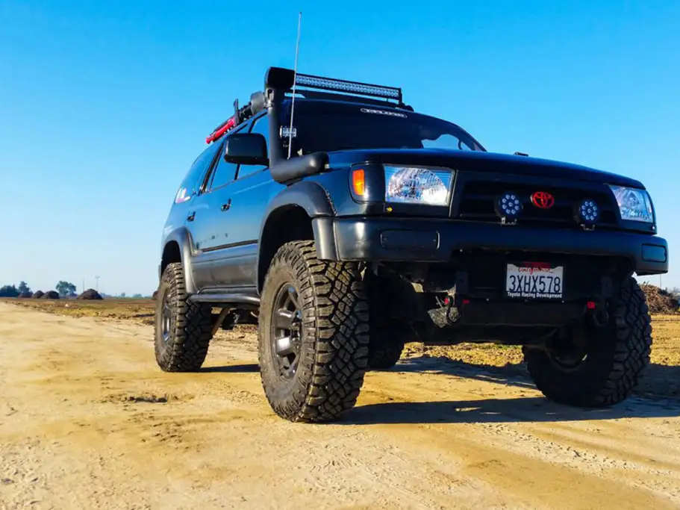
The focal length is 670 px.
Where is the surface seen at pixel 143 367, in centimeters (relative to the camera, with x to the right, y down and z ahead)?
(-197, 113, 667)

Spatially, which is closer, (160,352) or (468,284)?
(468,284)

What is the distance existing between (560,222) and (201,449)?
224cm

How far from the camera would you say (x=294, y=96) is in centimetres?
497

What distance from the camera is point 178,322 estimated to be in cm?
625

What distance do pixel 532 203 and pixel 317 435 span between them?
168 centimetres

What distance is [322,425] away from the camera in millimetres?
3575

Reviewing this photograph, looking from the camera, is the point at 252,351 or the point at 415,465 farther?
the point at 252,351

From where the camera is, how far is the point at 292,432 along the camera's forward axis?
3.40m

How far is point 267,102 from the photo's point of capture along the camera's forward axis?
16.7 ft

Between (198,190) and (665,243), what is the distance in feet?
13.8

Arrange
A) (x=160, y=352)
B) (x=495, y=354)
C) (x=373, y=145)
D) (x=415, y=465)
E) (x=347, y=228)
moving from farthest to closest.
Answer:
(x=495, y=354) > (x=160, y=352) > (x=373, y=145) > (x=347, y=228) > (x=415, y=465)

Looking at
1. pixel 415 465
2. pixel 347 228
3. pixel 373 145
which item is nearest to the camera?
pixel 415 465

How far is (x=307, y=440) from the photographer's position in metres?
3.22

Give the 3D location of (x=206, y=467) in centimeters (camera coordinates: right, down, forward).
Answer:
(-54, 86, 270)

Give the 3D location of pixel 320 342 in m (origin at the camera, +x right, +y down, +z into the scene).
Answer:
(-0.10, 0.45, 3.43)

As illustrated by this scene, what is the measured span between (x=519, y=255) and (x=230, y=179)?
2867 millimetres

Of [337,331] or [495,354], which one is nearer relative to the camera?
[337,331]

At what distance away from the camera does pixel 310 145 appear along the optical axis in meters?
4.72

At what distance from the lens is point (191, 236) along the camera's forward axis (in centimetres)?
627

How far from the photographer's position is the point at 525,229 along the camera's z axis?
356 cm

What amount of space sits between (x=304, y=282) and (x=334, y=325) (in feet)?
1.08

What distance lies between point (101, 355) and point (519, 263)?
557 cm
